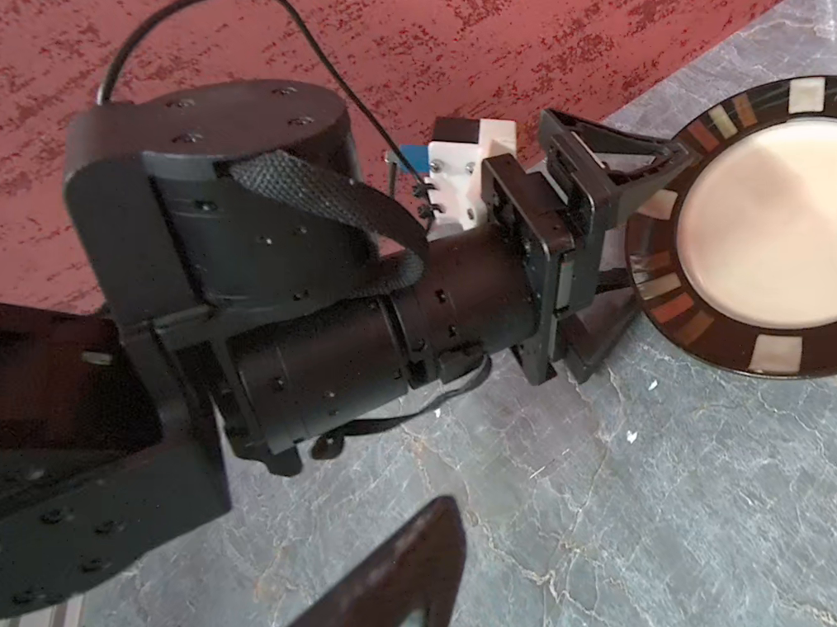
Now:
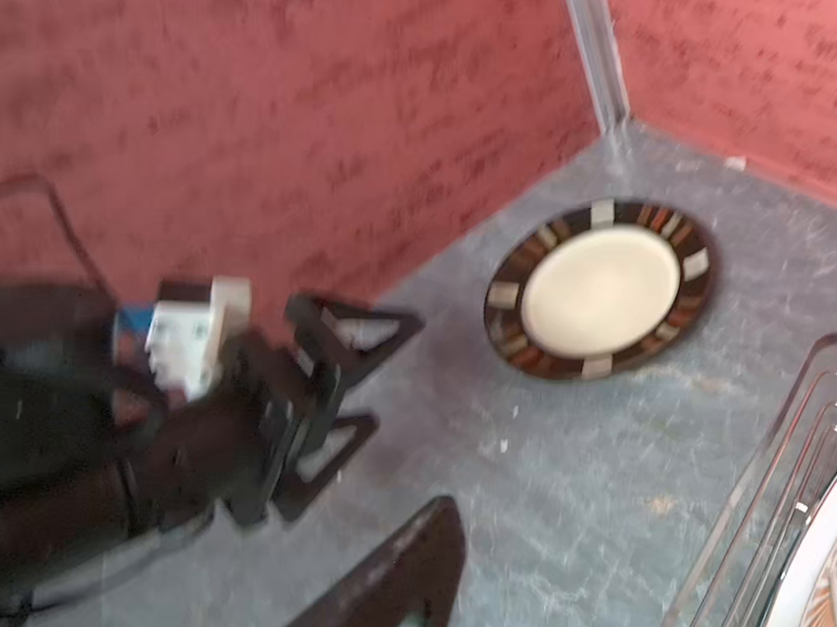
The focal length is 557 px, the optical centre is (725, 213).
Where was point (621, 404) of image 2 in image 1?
[809, 423]
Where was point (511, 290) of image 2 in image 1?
[666, 199]
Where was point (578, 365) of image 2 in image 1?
[747, 340]
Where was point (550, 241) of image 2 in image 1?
[728, 131]
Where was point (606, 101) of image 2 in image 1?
out of view
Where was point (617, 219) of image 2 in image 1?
[829, 108]
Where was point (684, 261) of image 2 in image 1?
out of view
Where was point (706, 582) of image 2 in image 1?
out of view
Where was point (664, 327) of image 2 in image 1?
out of view
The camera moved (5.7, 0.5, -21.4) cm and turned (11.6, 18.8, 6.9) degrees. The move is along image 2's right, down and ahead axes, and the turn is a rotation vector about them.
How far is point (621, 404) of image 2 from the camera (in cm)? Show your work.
Same point in image 1: (809, 423)
Lens distortion: small, but non-square pixels can throw off triangulation
Depth ~ 48.2 cm
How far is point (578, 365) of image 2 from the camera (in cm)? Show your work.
Same point in image 1: (747, 340)
Lens distortion: small, but non-square pixels can throw off triangulation
Depth ~ 49.2 cm
